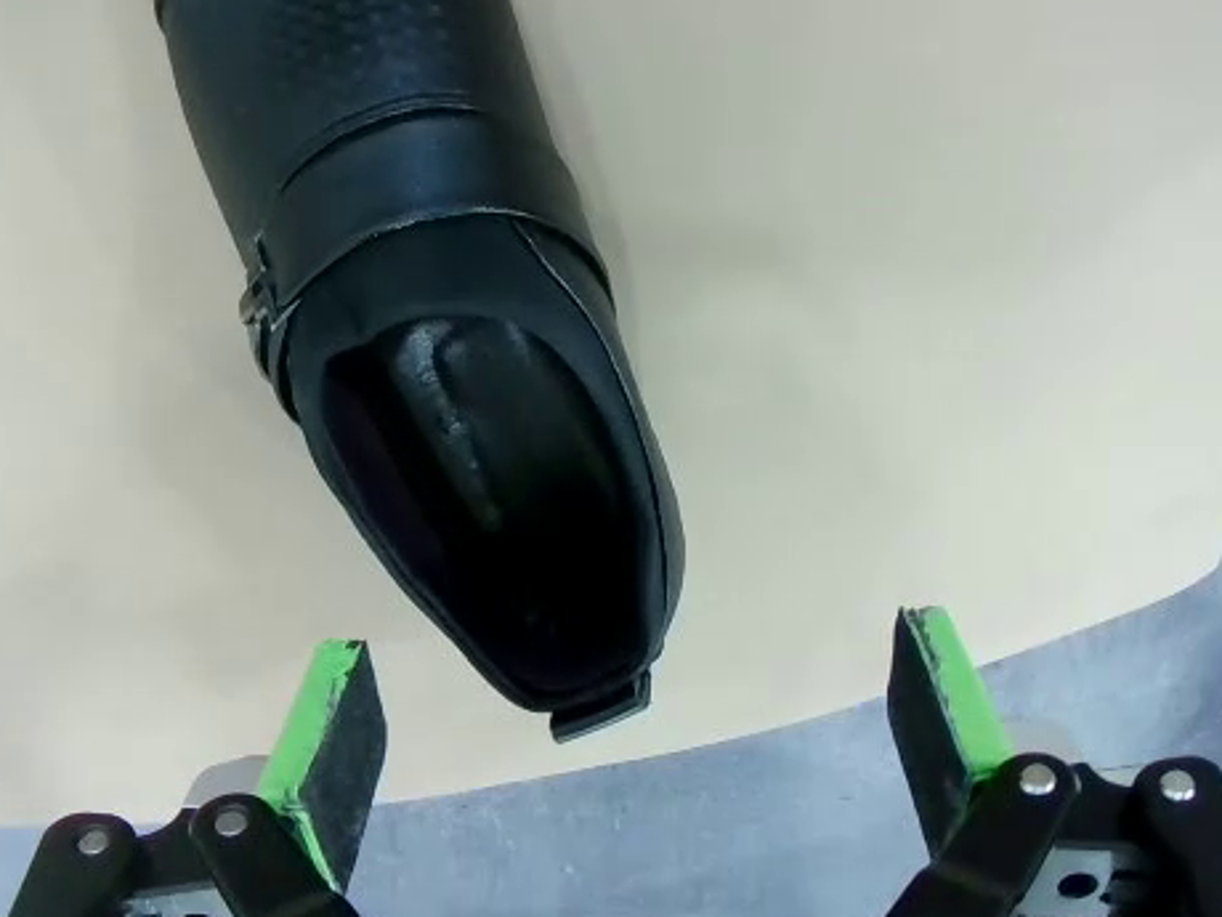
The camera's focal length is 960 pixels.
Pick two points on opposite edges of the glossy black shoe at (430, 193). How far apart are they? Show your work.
Real size ≈ 7.0 cm
Opposite edges: (243, 259), (556, 149)
Size in pixels = √((556 − 243)² + (259 − 149)²) = 332 px
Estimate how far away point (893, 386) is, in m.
0.290
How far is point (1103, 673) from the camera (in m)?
1.445
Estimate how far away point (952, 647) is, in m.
0.116
